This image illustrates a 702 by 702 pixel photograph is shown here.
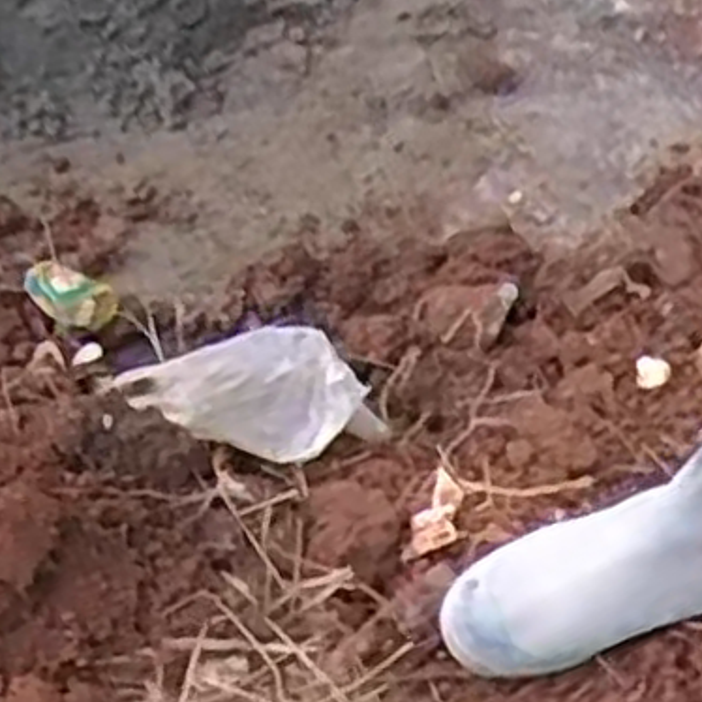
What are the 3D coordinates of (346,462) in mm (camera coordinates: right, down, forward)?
(-4, 98, 1080)

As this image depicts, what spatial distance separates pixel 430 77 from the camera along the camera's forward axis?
5.642 ft

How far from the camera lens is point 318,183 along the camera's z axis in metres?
1.58

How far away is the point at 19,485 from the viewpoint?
0.90 m

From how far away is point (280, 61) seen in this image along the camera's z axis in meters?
1.74

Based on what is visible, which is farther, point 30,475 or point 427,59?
point 427,59

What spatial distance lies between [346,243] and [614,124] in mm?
413

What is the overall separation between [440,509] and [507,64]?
92.2 centimetres

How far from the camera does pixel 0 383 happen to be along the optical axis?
1.21m

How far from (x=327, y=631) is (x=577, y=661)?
0.610ft

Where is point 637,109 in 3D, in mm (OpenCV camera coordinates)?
(374, -316, 1662)

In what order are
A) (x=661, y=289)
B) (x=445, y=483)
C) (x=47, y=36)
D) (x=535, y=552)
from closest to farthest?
1. (x=535, y=552)
2. (x=445, y=483)
3. (x=661, y=289)
4. (x=47, y=36)

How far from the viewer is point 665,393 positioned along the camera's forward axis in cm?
117.5

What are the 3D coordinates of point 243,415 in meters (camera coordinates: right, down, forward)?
(-0.091, 0.055, 1.035)

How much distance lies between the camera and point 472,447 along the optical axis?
42.51 inches

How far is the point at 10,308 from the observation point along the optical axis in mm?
1361

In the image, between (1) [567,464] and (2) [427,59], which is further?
(2) [427,59]

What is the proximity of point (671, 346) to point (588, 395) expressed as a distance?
0.14 m

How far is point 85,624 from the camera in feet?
2.86

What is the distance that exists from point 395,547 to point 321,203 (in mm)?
662

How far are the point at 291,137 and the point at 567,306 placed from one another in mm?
512

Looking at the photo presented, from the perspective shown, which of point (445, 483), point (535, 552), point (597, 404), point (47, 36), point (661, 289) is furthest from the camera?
point (47, 36)
